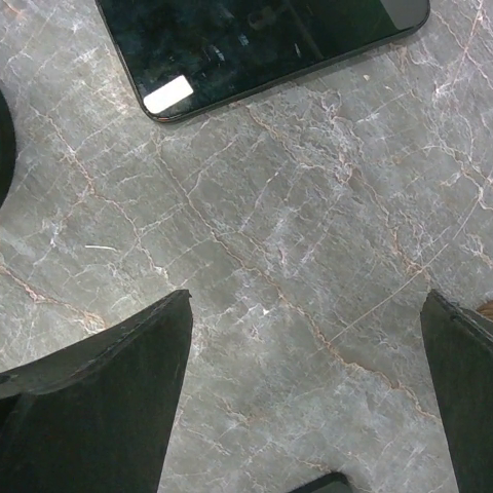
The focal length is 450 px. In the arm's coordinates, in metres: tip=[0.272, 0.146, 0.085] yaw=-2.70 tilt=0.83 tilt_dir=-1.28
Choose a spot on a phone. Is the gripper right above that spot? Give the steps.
Phone: pixel (258, 41)
Going straight down, the gripper lands at: (281, 270)
Error right in the picture ≈ -0.012 m
Error up in the picture ≈ 0.110 m
Picture right, in the arm's axes = (cos(yaw), sin(yaw)) = (cos(-2.70), sin(-2.70)) = (-0.904, -0.427)
Picture up, in the arm's axes = (-sin(yaw), cos(yaw)) = (0.427, -0.904)
Move = error right × picture right + error up × picture up = -0.012 × (-0.904, -0.427) + 0.110 × (0.427, -0.904) = (0.058, -0.094) m
Target = tip + move = (0.272, 0.146) + (0.058, -0.094) = (0.330, 0.052) m
Distance to move = √(0.058² + (-0.094)²) = 0.110 m
Lined up (within 0.02 m)? 0.110 ≥ 0.02, so no
